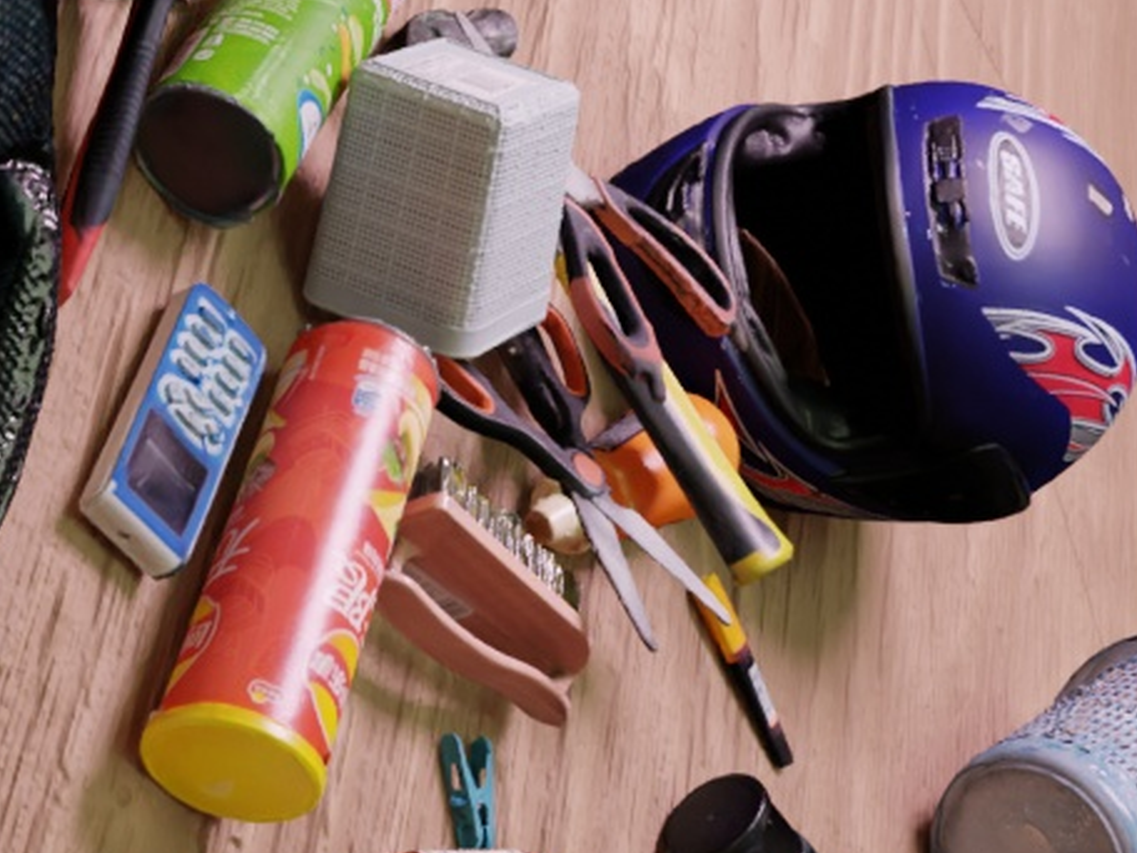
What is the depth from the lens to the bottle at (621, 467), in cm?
115.5
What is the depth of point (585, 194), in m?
1.097
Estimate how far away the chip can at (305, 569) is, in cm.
92.6
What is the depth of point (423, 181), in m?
0.964
